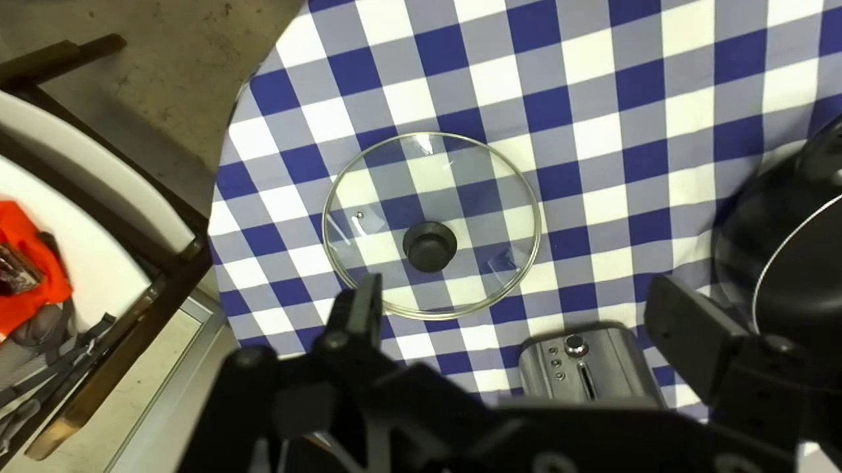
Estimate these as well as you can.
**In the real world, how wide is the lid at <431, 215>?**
25 centimetres.

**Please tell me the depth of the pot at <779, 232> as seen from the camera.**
43 centimetres.

